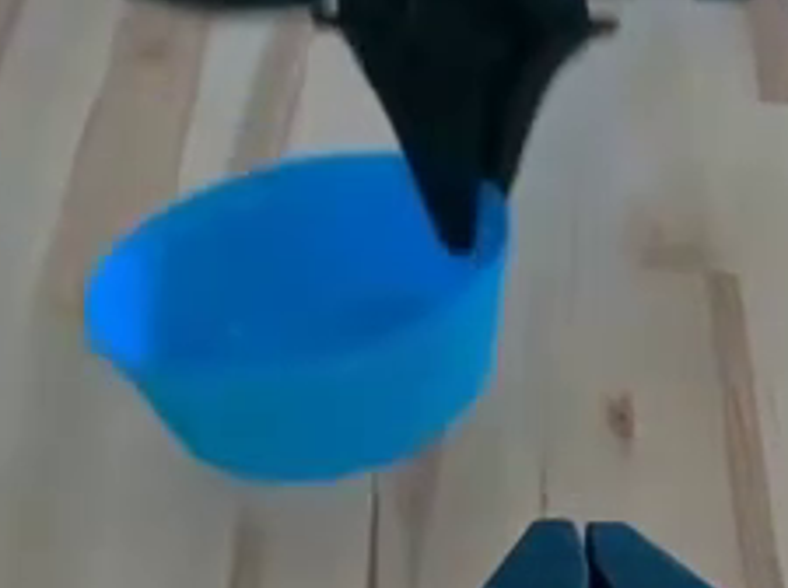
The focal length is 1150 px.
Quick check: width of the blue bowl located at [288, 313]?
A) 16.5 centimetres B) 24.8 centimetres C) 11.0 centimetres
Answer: C
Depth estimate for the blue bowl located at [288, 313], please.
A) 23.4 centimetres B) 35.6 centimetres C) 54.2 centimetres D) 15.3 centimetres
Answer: B
